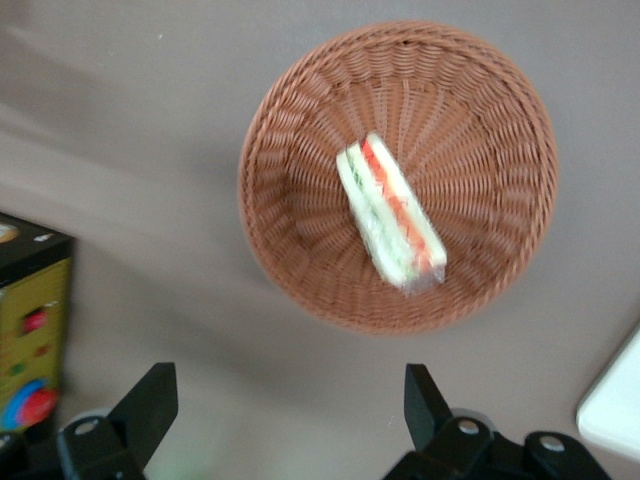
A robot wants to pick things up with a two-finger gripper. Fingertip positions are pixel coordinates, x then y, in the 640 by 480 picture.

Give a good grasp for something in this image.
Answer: [[371, 281], [441, 210]]

